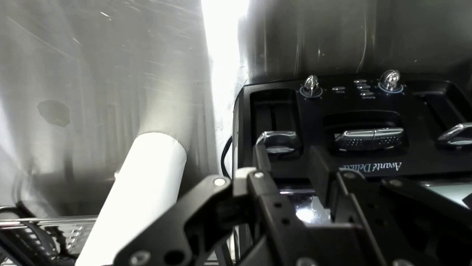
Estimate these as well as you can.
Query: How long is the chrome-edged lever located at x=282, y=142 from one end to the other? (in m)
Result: I make the chrome-edged lever located at x=282, y=142 about 0.047m.
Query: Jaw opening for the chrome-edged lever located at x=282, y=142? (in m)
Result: Looks like 0.024m.
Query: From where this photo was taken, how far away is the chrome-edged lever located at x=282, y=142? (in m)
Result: Its depth is about 0.279m.
